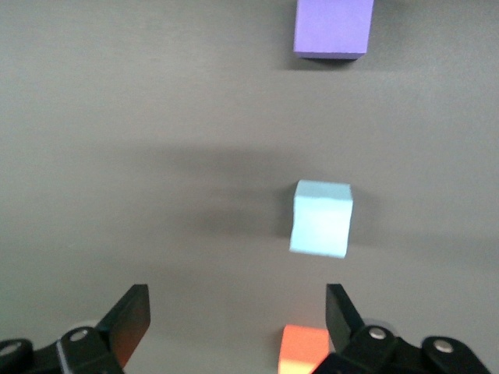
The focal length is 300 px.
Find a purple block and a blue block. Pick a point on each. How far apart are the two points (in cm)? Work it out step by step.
Purple block: at (330, 28), depth ≈ 25.6 cm
Blue block: at (321, 218), depth ≈ 30.8 cm
Difference across the image ≈ 16.8 cm
Depth difference = 30.8 - 25.6 = 5.2 cm
Total distance = √(difference across the image² + depth difference²) = √(16.8² + 5.2²) = 17.6 cm
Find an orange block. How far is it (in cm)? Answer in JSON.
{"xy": [306, 347], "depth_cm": 39.8}
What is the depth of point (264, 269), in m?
0.409
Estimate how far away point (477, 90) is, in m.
0.295
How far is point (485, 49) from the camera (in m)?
0.284
